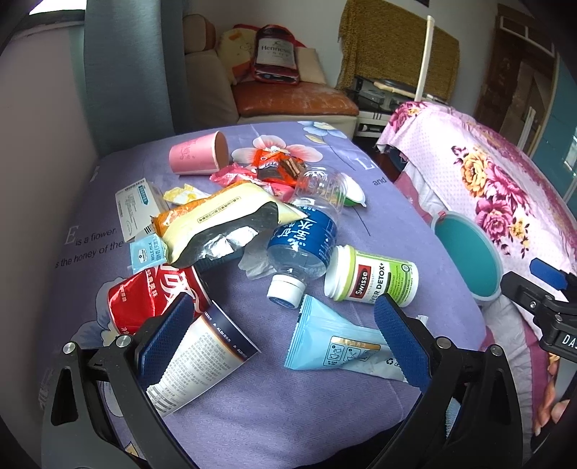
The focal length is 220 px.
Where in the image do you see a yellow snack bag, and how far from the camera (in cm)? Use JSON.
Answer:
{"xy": [223, 217], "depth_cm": 19.0}

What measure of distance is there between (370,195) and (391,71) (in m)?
1.681

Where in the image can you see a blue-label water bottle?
(303, 238)

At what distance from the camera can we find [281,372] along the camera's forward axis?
0.562 ft

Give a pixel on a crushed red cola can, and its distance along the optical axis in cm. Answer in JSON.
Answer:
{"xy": [151, 296], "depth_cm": 16.3}

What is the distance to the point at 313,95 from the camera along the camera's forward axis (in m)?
0.970

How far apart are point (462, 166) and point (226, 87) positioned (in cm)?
93.3

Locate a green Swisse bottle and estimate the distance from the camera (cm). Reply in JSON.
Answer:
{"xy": [375, 280], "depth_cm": 18.7}

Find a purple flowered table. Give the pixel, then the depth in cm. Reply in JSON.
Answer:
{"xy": [295, 415], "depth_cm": 14.4}

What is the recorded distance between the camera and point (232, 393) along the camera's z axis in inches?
6.07

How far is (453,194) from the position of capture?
1.660 ft

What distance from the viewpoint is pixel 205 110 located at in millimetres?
821

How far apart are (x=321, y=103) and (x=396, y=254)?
3.171 ft

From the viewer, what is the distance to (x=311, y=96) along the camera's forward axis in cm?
96.1

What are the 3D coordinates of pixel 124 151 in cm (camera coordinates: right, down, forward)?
(-37.4, -19.8, 40.3)

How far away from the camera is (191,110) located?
0.767 meters

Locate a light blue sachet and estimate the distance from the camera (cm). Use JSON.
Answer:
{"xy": [324, 343], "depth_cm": 17.0}

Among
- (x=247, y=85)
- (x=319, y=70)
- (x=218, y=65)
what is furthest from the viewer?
(x=319, y=70)

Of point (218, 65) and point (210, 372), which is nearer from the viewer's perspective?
point (210, 372)

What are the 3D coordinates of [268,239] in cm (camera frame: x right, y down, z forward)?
(-1.4, 0.5, 23.3)

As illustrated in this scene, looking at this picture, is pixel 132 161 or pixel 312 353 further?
pixel 132 161

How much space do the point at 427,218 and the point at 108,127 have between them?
3.245 feet

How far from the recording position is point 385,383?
6.35 inches
